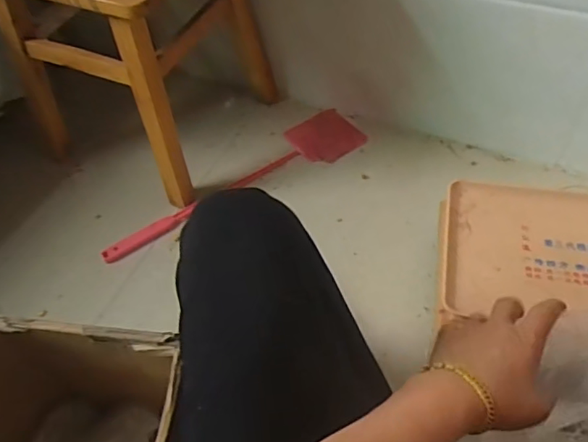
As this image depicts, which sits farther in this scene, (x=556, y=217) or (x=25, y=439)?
(x=556, y=217)

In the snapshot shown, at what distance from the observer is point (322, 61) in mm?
1031

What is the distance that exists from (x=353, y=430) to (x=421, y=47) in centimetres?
74.8

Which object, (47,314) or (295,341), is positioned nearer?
(295,341)

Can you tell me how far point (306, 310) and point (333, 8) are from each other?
27.51 inches

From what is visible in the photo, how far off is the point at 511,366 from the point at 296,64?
30.89 inches

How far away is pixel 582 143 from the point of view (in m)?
0.940

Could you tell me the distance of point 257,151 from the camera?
41.49 inches

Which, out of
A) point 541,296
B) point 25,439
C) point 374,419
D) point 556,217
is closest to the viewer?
point 374,419

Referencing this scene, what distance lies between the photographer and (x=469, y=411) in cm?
36.9

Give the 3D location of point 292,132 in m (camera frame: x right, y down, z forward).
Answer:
(-0.004, -0.172, 1.075)

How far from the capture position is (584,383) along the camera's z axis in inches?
18.27

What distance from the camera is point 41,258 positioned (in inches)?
37.19

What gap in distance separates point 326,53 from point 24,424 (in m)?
0.765

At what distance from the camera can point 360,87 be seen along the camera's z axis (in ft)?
3.411

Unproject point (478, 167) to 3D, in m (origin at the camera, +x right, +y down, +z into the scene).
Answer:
(0.337, -0.097, 1.007)

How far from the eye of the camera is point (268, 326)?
397 mm

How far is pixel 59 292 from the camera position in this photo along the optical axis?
36.21 inches

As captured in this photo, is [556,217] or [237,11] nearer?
[556,217]

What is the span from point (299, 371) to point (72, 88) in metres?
0.804

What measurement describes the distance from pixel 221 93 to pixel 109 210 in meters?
0.373

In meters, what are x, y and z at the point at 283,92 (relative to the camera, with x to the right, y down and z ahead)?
(-0.022, -0.266, 1.135)

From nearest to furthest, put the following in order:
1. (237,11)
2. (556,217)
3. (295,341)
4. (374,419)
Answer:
(374,419) → (295,341) → (556,217) → (237,11)
